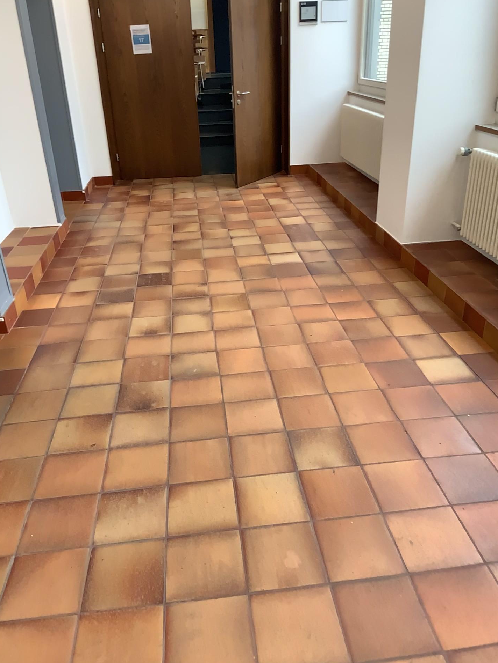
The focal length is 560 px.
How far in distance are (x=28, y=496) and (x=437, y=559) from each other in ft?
4.75

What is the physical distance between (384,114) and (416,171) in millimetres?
710

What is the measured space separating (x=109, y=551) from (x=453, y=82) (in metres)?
3.50

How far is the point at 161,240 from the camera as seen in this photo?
4738 millimetres

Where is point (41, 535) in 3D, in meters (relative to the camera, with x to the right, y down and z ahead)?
(-0.71, 0.70, 1.91)

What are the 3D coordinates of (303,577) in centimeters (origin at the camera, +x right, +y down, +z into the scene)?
(17, 76, 173)

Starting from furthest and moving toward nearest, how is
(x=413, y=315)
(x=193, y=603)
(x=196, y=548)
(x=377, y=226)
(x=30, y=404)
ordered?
(x=377, y=226) > (x=413, y=315) > (x=30, y=404) > (x=196, y=548) > (x=193, y=603)

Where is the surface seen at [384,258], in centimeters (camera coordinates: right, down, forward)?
(102, -55, 420)

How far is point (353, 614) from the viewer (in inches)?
63.7

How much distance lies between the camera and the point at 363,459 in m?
2.21

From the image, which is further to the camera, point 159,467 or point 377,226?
point 377,226

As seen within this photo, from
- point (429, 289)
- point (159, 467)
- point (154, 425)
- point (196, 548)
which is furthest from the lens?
point (429, 289)

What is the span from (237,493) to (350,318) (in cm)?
158

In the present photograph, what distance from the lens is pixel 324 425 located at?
2417 millimetres

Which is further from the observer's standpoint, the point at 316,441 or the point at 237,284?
the point at 237,284

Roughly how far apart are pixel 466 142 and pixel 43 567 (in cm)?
362

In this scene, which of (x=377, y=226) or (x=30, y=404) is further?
(x=377, y=226)

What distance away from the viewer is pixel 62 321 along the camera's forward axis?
3.43m

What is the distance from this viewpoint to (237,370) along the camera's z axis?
112 inches

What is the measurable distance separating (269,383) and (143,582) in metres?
1.20

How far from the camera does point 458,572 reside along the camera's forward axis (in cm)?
173

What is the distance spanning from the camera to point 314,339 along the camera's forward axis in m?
3.12

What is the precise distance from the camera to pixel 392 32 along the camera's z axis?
4091 millimetres
